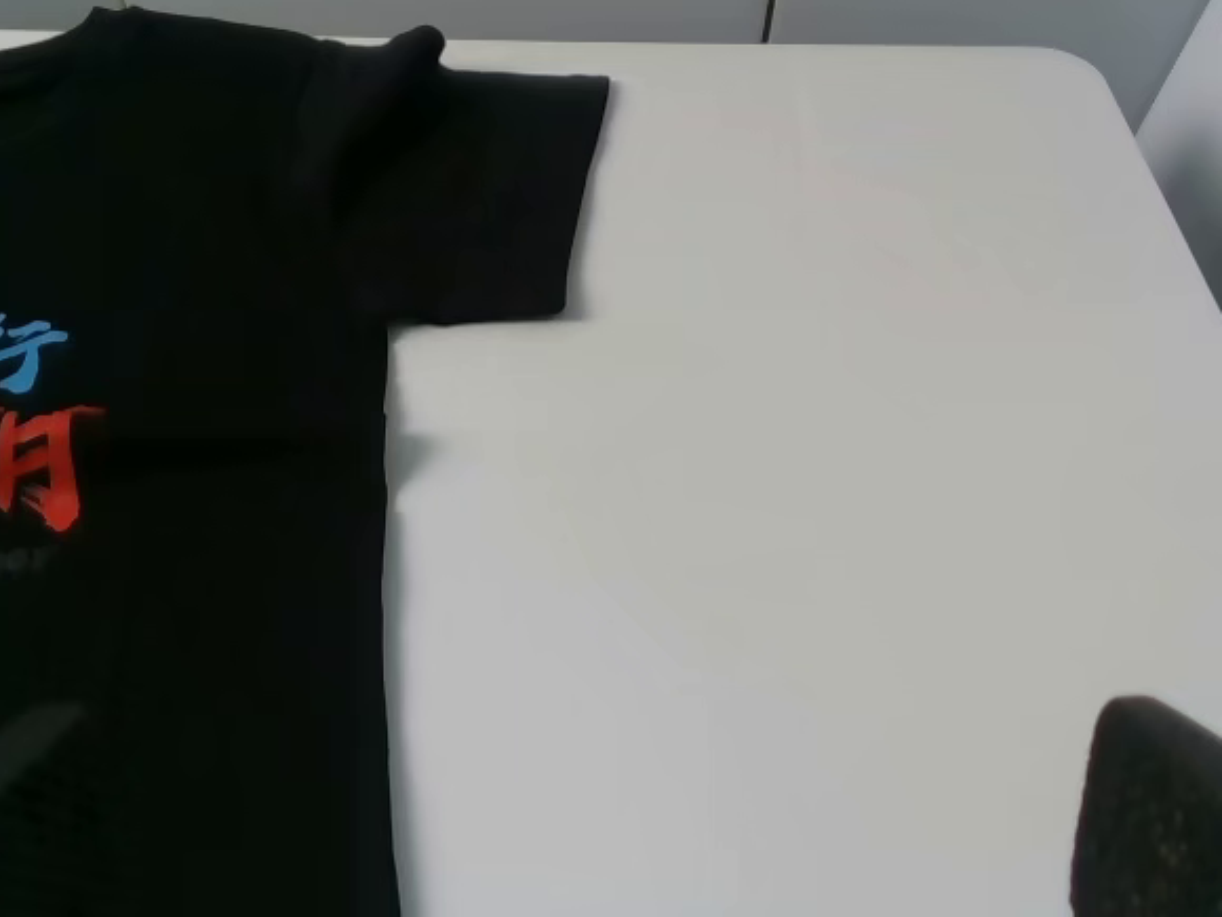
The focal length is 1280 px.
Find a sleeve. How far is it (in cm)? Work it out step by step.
Position in the image: (447, 178)
Edge pixels: (304, 152), (580, 210)
Size in the image = √((580 − 304)² + (210 − 152)²) = 282 px
Real size ≈ 12.9 cm
Depth = focal length × real size / size in the image = 1280 × 12.9 / 282 = 58.6 cm
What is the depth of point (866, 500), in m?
0.47
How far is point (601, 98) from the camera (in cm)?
64.1
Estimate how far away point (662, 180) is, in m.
0.60
